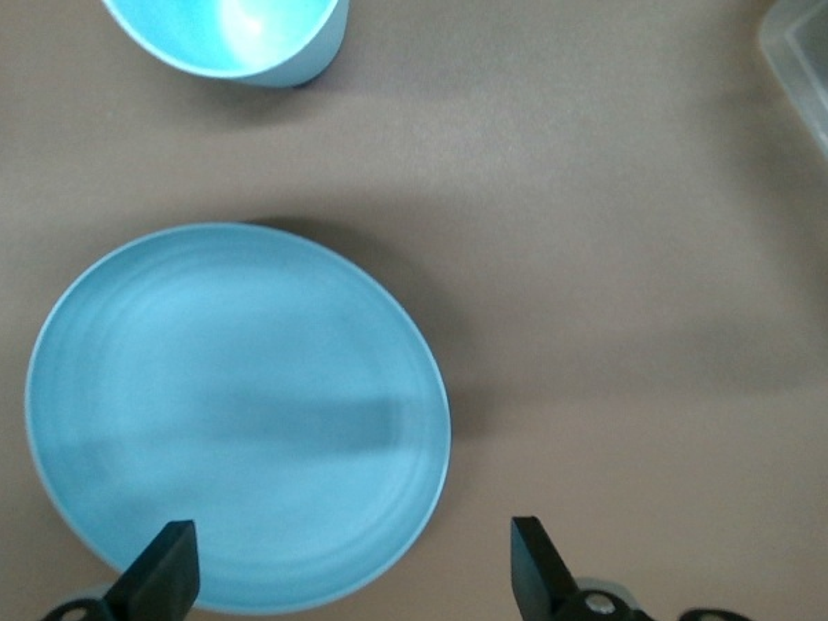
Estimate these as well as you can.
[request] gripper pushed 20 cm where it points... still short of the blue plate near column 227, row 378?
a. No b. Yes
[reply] a
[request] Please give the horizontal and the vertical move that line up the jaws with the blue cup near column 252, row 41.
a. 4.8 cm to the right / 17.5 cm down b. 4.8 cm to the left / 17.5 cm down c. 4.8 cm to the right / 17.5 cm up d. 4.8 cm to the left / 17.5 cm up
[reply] d
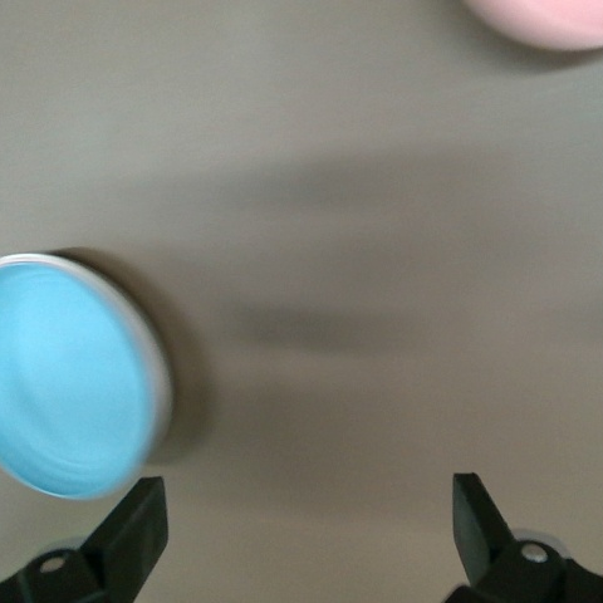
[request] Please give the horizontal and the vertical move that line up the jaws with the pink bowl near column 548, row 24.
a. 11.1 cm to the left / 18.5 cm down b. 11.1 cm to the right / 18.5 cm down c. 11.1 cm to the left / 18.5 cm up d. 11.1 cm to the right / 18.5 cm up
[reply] d
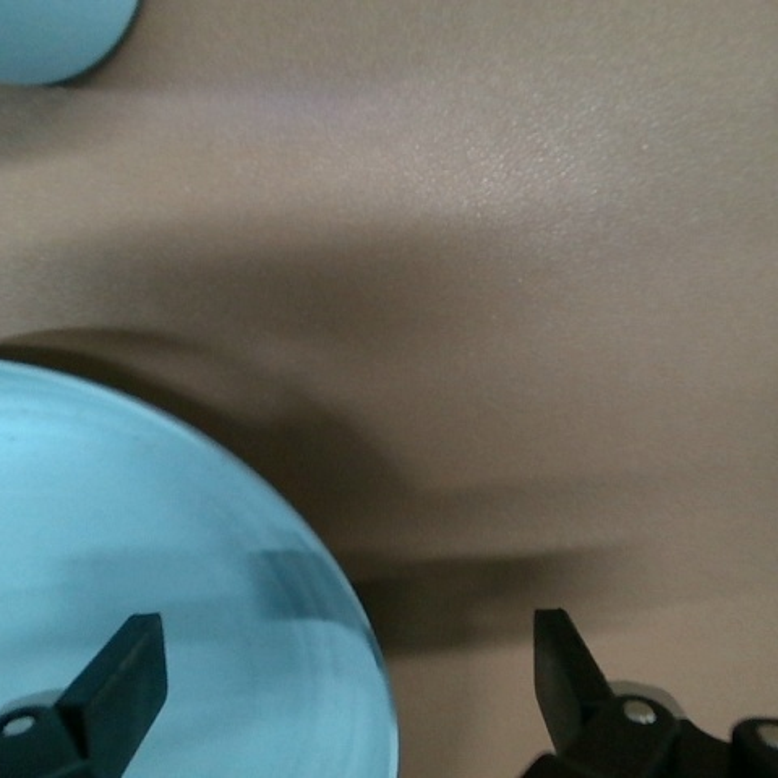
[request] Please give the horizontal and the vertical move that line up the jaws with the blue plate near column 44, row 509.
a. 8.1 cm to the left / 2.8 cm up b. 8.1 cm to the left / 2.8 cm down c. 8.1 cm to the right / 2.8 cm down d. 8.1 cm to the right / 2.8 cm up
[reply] a
